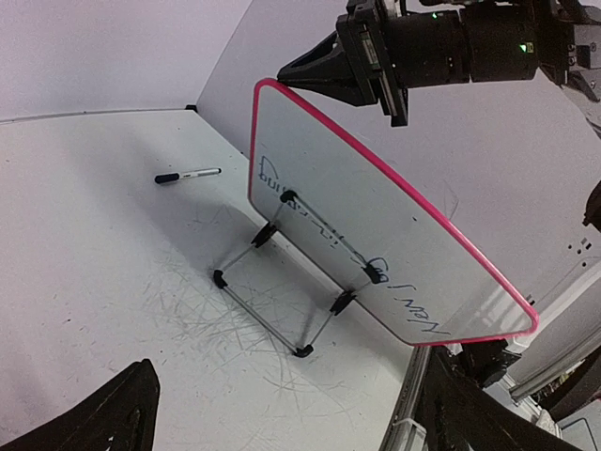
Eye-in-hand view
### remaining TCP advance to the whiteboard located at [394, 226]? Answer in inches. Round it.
8 inches

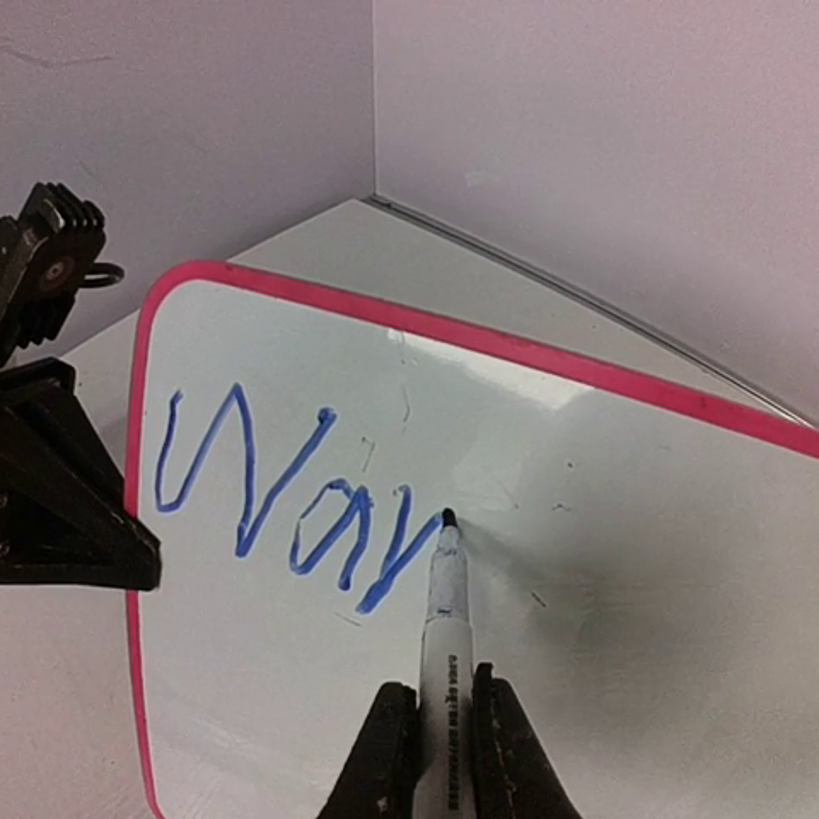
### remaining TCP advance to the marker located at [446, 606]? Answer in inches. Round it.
1 inch

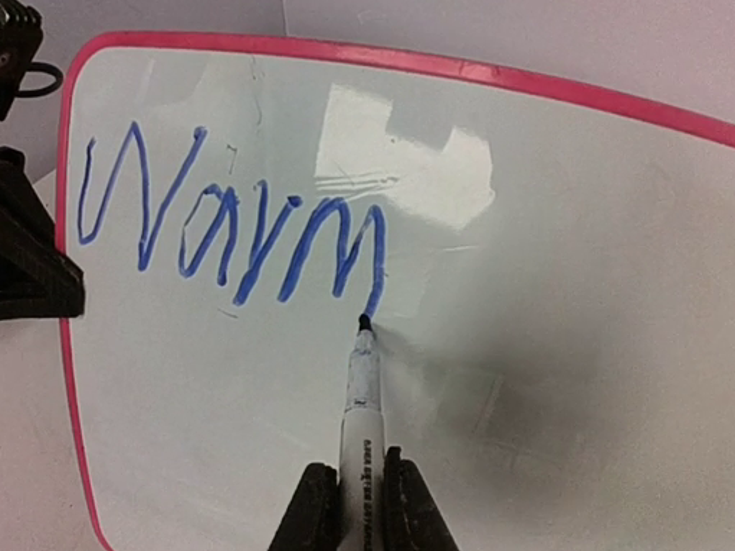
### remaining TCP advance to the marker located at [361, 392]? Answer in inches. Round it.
1 inch

